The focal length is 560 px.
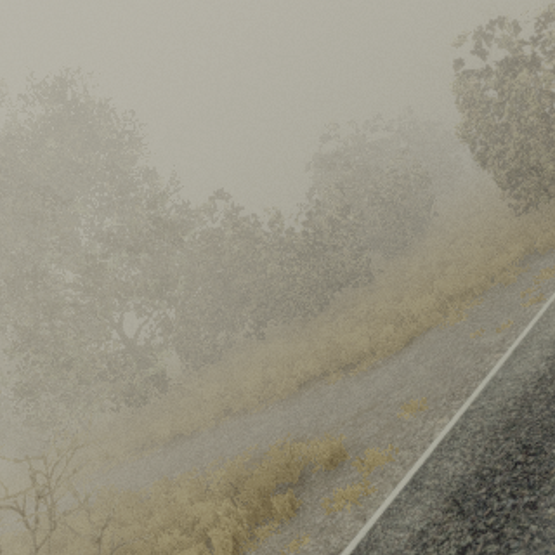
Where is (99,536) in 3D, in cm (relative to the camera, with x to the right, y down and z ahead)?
(-228, 341, 733)

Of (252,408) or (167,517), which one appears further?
(252,408)

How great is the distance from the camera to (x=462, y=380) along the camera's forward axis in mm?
9272

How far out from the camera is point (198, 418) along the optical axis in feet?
58.7

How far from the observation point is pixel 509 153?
15523mm

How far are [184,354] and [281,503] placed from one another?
1726 cm

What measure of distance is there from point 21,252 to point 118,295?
3558 mm

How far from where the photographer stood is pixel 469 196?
34238 millimetres

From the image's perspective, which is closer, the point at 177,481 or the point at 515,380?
the point at 515,380

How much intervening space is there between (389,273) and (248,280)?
5773 mm

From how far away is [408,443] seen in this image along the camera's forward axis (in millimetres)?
8190

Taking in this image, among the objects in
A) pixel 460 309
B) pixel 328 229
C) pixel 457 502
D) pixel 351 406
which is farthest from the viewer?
pixel 328 229

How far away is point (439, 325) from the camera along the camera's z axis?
43.6 feet

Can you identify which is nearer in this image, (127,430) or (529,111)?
(529,111)

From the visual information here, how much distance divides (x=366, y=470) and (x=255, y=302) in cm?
1589

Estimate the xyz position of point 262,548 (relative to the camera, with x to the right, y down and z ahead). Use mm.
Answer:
(-220, 3931, 7690)

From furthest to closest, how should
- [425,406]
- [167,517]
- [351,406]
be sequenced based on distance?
[351,406], [167,517], [425,406]

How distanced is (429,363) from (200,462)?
663 centimetres

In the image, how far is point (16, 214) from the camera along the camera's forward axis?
19832mm

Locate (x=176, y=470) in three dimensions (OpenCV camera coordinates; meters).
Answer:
(-2.59, 5.12, 14.62)

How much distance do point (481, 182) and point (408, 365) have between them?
2855cm

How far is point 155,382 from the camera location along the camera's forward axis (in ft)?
70.2

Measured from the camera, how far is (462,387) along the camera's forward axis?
8.97 metres
